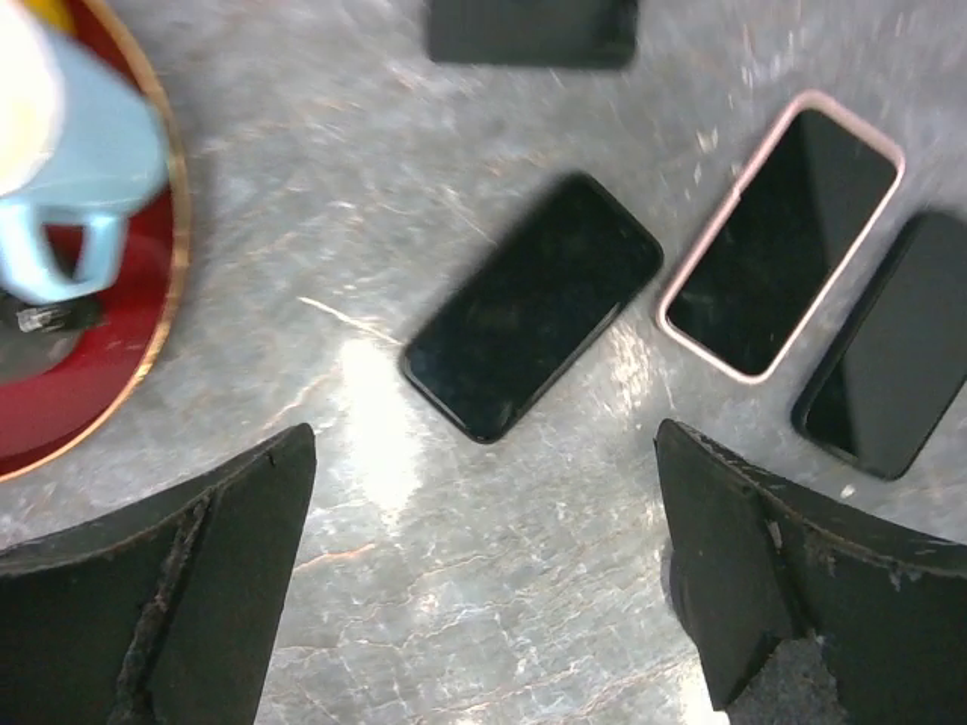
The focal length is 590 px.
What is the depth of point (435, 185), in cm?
32.8
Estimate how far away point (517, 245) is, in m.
0.324
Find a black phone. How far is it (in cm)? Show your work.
Location: (546, 33)
Edge pixels: (428, 34), (635, 34)
Size in the image = 635 − 428 = 207 px
Actual size ≈ 10.9 cm
Depth = focal length × actual size / size in the image = 590 × 10.9 / 207 = 31.1 cm
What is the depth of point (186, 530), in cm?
8.8
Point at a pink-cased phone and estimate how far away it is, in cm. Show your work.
Location: (810, 98)
Edge pixels: (701, 357), (861, 117)
Size in the image = √((861 − 701)² + (357 − 117)²) = 288 px
Actual size ≈ 15.6 cm
Depth = focal length × actual size / size in the image = 590 × 15.6 / 288 = 32.0 cm
